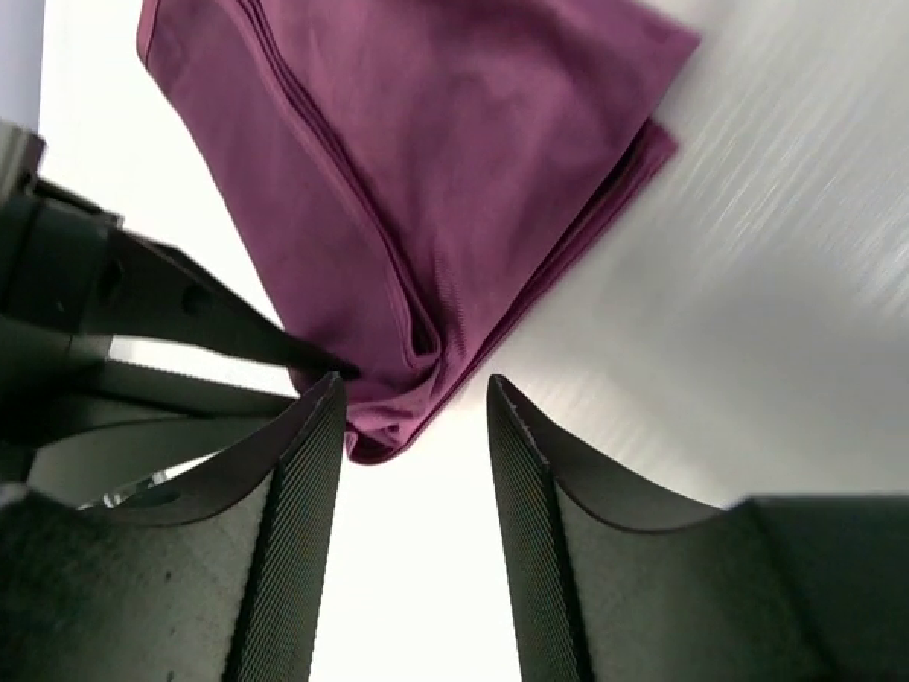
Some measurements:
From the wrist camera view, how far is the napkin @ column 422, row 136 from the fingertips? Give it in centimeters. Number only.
9
